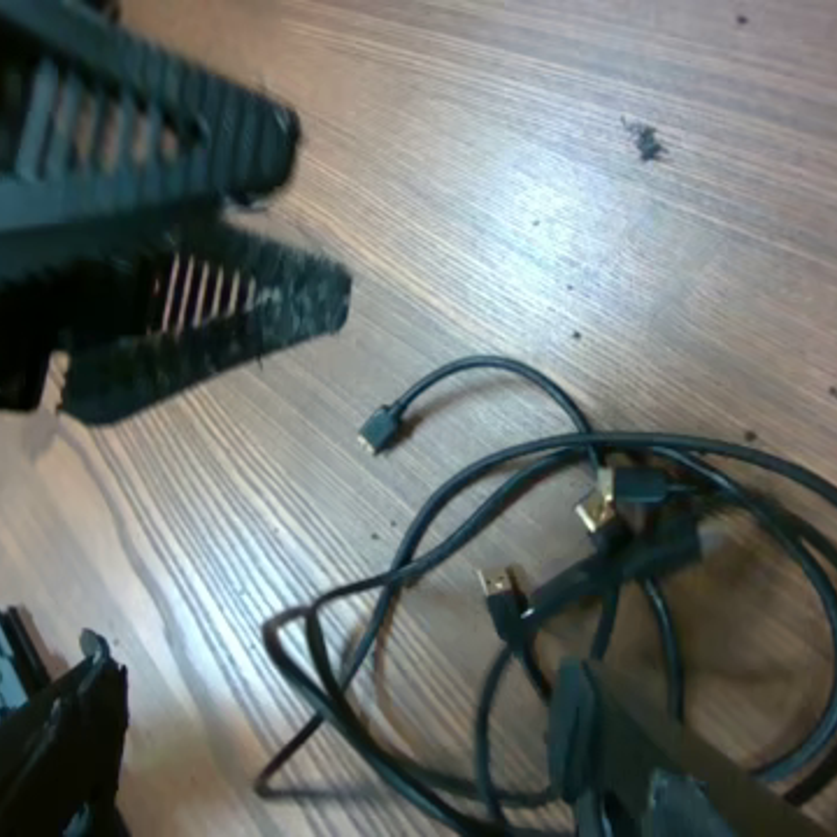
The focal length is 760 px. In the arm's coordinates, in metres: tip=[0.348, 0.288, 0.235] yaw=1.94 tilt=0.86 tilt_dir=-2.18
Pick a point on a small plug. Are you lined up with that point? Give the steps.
Small plug: at (384, 426)
Where the gripper would land if it went straight down: (694, 637)
Gap right in the image ≈ -0.140 m
Gap up in the image ≈ 0.102 m
Image right, in the arm's axes = (cos(yaw), sin(yaw)) = (cos(1.94), sin(1.94)) = (-0.361, 0.933)
Image up, in the arm's axes = (-sin(yaw), cos(yaw)) = (-0.933, -0.361)
Move = gap right × image right + gap up × image up = -0.140 × (-0.361, 0.933) + 0.102 × (-0.933, -0.361) = (-0.045, -0.167) m
Target = tip + move = (0.348, 0.288) + (-0.045, -0.167) = (0.303, 0.121) m
Distance to move = √((-0.045)² + (-0.167)²) = 0.173 m
Lined up (within 0.02 m)? 0.173 ≥ 0.02, so no
